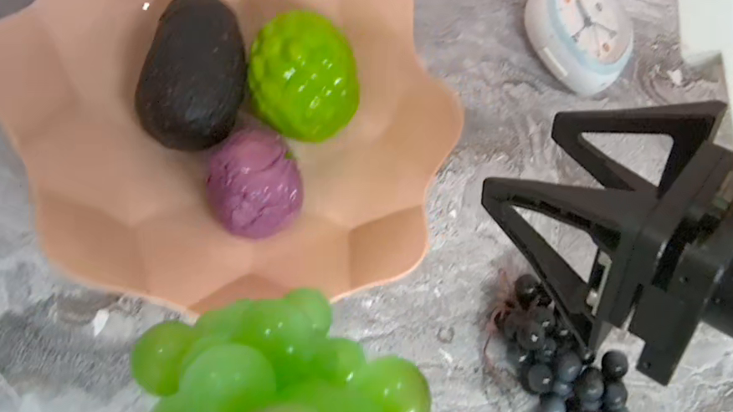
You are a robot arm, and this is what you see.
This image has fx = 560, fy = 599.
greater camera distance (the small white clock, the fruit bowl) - the small white clock
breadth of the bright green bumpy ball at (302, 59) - 0.06 metres
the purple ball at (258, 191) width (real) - 0.05 metres
